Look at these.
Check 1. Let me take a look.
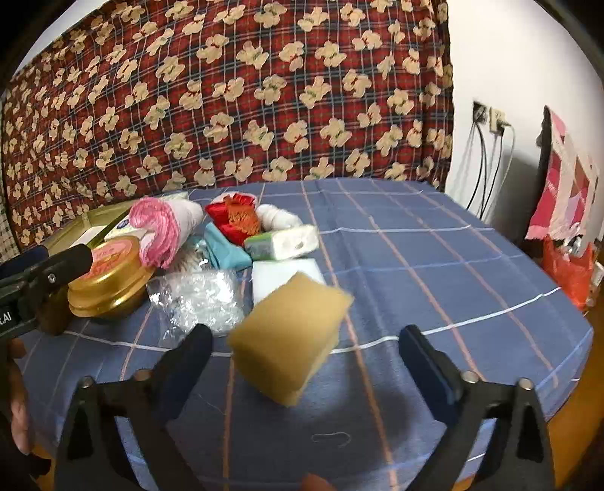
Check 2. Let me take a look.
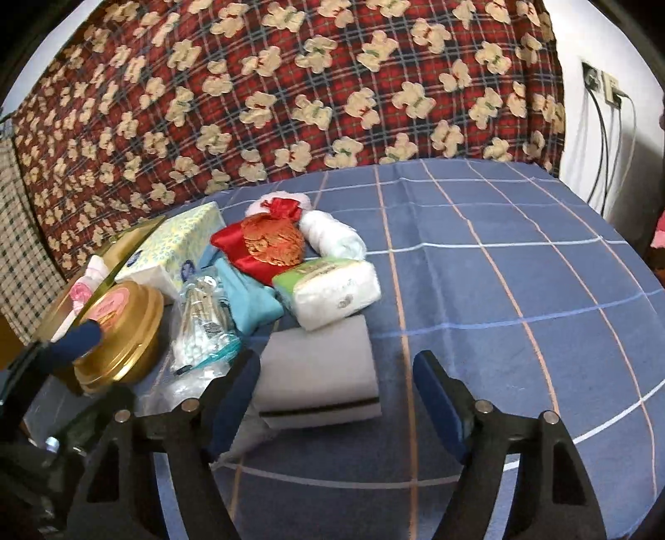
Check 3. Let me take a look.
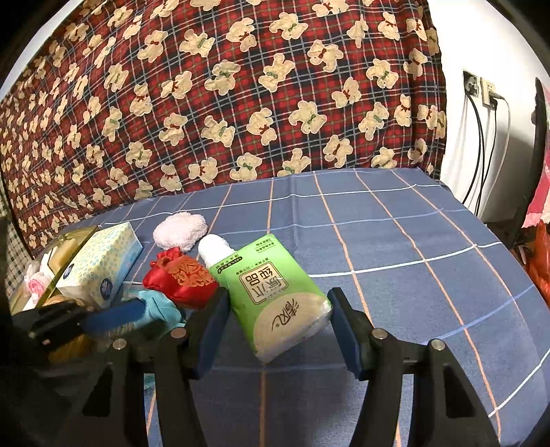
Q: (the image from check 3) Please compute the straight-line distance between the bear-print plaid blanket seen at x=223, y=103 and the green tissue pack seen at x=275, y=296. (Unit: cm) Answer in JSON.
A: {"value_cm": 39.8}
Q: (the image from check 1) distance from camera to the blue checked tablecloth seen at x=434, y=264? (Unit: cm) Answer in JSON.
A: {"value_cm": 24.6}
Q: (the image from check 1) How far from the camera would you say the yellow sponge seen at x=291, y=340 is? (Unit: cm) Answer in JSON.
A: {"value_cm": 10.2}
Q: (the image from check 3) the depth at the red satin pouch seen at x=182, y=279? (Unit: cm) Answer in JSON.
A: {"value_cm": 16.9}
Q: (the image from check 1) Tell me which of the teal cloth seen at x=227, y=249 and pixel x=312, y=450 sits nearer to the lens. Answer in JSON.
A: {"value": "pixel x=312, y=450"}
